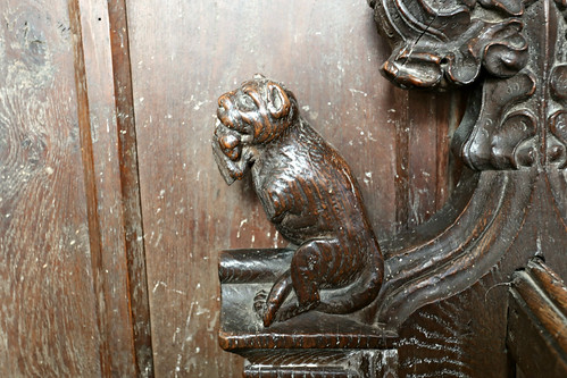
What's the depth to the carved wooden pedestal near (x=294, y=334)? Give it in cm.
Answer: In this image, the depth of the carved wooden pedestal near (x=294, y=334) is roughly 54.0 cm.
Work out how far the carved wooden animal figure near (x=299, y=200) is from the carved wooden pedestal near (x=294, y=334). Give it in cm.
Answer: The real-world distance between the carved wooden animal figure near (x=299, y=200) and the carved wooden pedestal near (x=294, y=334) is approximately 8.2 cm.
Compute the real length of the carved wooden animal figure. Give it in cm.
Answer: The object referred to as the carved wooden animal figure is roughly 15.4 cm long.
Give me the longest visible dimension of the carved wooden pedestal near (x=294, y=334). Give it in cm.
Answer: Along its longest axis, the carved wooden pedestal near (x=294, y=334) measures 11.4 cm.
